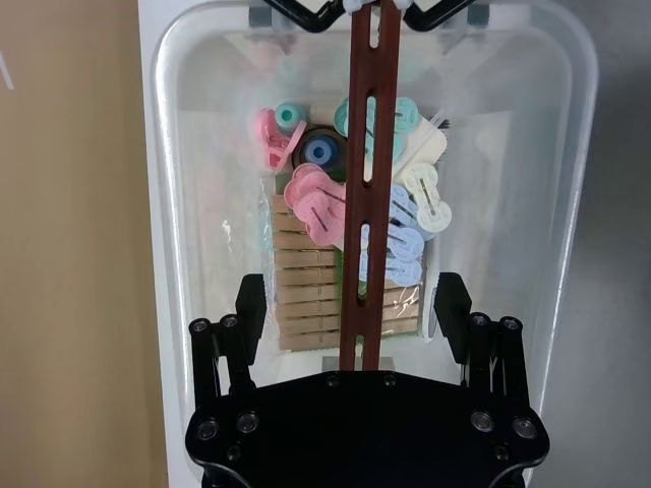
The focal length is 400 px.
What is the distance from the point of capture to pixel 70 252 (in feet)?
1.34

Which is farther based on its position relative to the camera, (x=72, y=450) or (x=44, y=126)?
(x=72, y=450)

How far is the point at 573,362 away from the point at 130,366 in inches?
38.43

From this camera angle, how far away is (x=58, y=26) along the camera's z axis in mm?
347

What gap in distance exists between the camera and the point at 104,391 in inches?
17.74

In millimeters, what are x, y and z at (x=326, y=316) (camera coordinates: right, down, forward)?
(2, 61, 337)

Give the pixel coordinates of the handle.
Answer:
[368, 122]

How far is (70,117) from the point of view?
368mm

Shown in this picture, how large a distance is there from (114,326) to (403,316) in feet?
1.01

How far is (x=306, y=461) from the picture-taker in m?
0.10

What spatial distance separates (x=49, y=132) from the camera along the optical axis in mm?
374

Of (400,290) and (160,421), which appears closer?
(400,290)

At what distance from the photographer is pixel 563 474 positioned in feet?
3.63

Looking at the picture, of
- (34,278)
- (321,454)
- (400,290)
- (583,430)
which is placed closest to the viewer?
(321,454)

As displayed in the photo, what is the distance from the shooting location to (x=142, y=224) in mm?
396

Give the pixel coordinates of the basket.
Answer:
(198, 151)

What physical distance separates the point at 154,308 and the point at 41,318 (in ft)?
0.42

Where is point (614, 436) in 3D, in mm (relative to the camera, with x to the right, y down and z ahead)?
(776, 511, 1054)

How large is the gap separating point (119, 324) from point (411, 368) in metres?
0.31
